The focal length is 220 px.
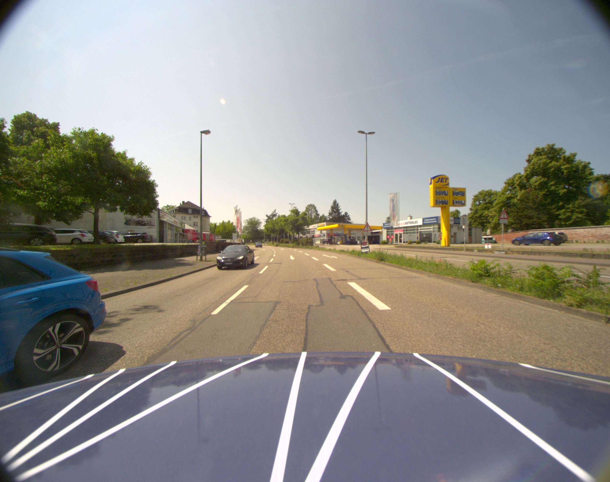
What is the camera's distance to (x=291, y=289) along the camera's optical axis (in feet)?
24.6

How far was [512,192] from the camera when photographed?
54.8 metres

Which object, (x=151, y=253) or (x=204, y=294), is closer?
(x=204, y=294)

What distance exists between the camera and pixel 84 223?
30.8 meters

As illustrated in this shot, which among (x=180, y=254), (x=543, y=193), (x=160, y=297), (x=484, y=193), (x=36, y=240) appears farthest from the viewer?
(x=484, y=193)

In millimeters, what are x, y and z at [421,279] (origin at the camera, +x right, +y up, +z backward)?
(4788, -1577, -8935)

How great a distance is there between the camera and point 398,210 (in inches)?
1259

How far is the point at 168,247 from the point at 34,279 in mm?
17743

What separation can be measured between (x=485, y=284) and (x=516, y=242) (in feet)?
89.0

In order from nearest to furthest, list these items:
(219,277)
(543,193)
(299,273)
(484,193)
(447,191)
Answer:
(219,277)
(299,273)
(447,191)
(543,193)
(484,193)

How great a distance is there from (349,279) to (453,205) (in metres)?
21.5

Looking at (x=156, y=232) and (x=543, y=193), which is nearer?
(x=156, y=232)

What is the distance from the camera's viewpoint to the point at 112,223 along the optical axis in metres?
32.0

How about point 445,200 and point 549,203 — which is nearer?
point 445,200

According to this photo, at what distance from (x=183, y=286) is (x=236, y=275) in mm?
2754

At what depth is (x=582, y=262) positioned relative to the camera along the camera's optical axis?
456 inches

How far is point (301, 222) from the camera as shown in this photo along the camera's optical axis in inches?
1703

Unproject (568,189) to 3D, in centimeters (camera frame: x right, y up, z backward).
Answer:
(4735, 919, -3937)

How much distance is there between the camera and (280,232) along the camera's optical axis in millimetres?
66264

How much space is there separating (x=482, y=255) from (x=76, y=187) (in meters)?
29.6

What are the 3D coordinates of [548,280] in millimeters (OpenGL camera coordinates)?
(5461, -897, -4899)

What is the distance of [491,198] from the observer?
67.5 meters

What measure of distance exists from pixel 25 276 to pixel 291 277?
7988mm
